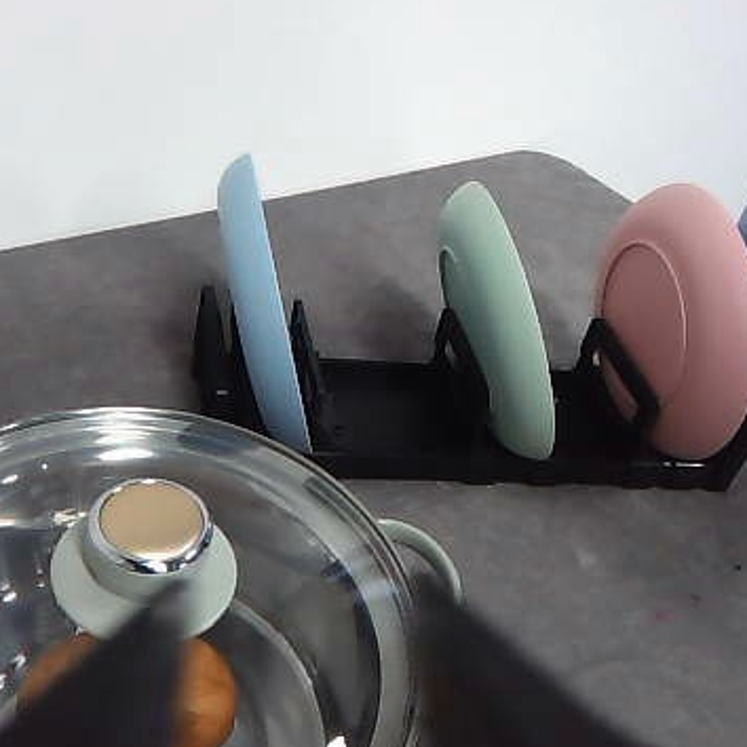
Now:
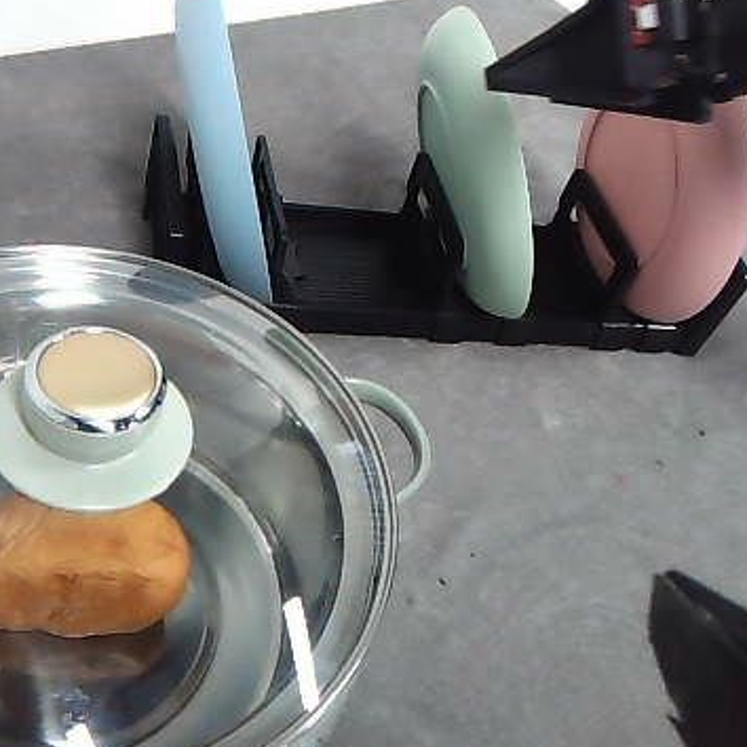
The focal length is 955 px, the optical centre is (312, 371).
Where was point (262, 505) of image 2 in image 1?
[304, 643]
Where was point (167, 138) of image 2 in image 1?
[212, 305]
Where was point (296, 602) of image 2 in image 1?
[339, 739]
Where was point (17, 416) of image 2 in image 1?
[81, 561]
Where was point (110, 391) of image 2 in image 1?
[163, 536]
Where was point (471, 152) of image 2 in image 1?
[489, 309]
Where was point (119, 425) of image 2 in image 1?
[170, 566]
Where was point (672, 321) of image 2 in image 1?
[697, 458]
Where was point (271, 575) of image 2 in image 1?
[314, 711]
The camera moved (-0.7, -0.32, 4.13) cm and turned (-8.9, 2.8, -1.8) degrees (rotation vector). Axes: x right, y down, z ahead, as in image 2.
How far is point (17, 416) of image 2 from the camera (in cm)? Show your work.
In image 1: (81, 561)
Lens distortion: small
Without the rotation = (81, 561) rotated by (8.9, -2.8, 1.8) degrees = (32, 404)
Shift in x = 32 - 17 = 15 px
Pixels from centre = 32 - 312 = -280 px
Depth = (focal length * move right - pixels from centre * move ahead) / shift = (955 * (-0.7) - (-280) * 4.13) / 15 = (-668.5 - (-1156.4)) / 15 = 487.9 / 15 = 32.5 cm
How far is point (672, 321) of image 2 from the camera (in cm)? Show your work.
In image 1: (697, 458)
Lens distortion: small
Without the rotation = (697, 458) rotated by (8.9, -2.8, 1.8) degrees = (642, 320)
Shift in x = 642 - 672 = -30 px
Pixels from centre = 642 - 312 = 330 px
Depth = (focal length * move right - pixels from centre * move ahead) / shift = (955 * (-0.7) - 330 * 4.13) / (-30) = (-668.5 - 1362.9) / (-30) = -2031.4 / (-30) = 67.7 cm
